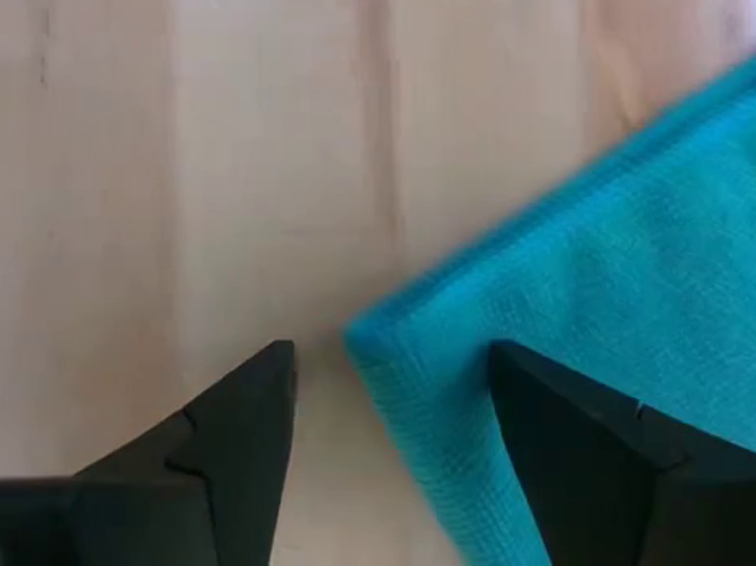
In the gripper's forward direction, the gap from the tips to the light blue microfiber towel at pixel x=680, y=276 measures 1.2 centimetres.
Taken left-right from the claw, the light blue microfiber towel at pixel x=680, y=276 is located 6.1 centimetres to the right.
